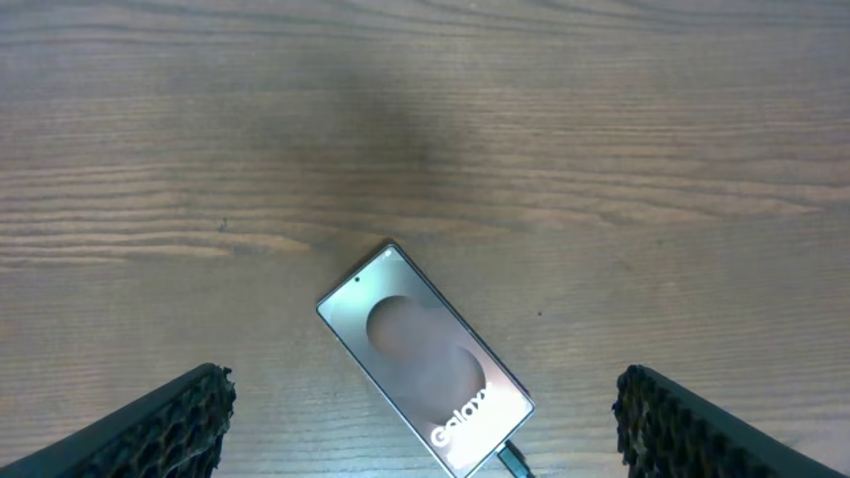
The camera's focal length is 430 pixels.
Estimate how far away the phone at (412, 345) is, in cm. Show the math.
Physical span ≈ 16.1 cm
Edges: (350, 274), (498, 445)
Span in pixels = √((498 - 350)² + (445 - 274)²) = 226 px
Depth = focal length × physical span / span in pixels = 430 × 16.1 / 226 = 30.6 cm
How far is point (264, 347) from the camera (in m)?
0.315
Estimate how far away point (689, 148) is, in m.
0.387
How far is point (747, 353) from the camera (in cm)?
34.2
